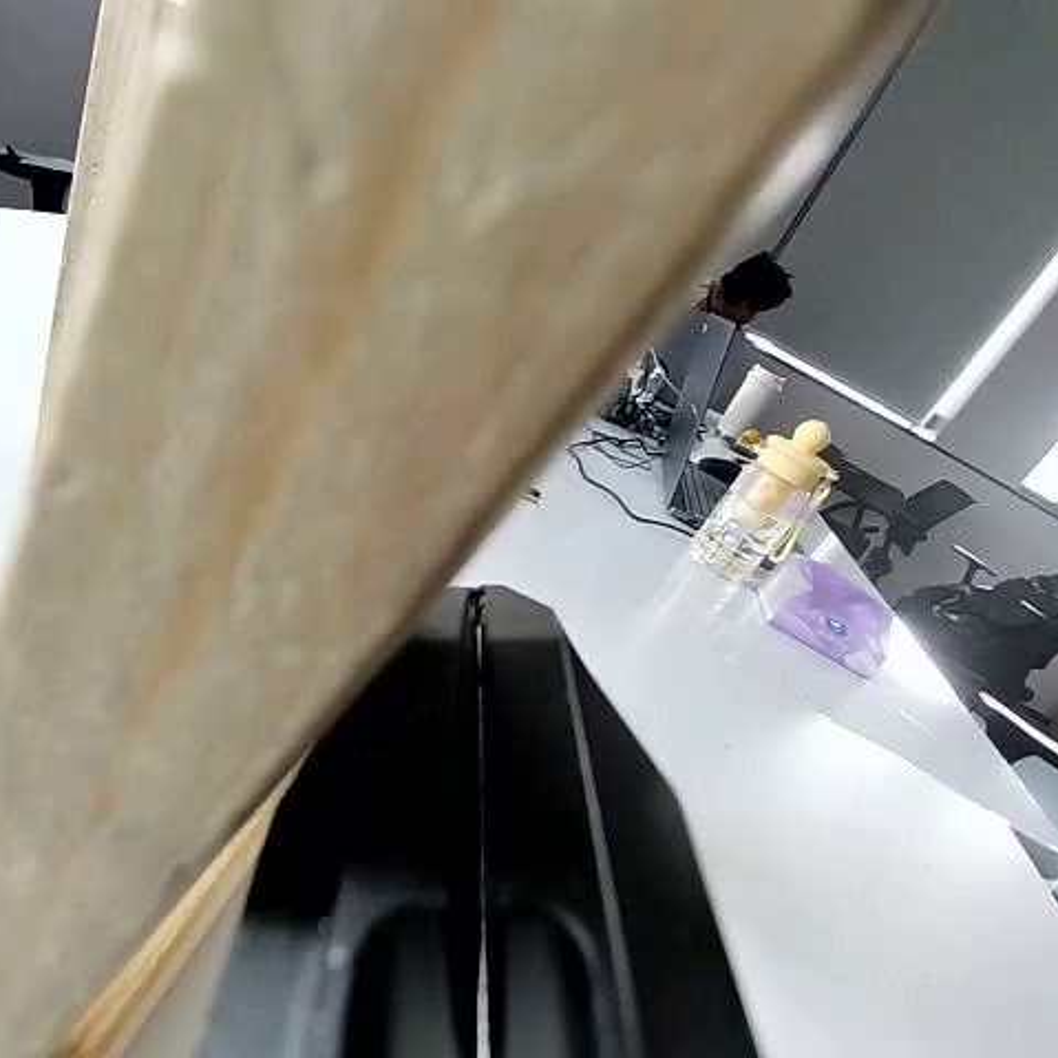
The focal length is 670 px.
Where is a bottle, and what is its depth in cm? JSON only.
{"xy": [756, 522], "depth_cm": 74.3}
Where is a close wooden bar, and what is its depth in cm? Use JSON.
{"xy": [392, 228], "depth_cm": 4.3}
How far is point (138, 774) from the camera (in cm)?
6.4
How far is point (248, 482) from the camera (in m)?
0.05
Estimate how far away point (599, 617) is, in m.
0.52
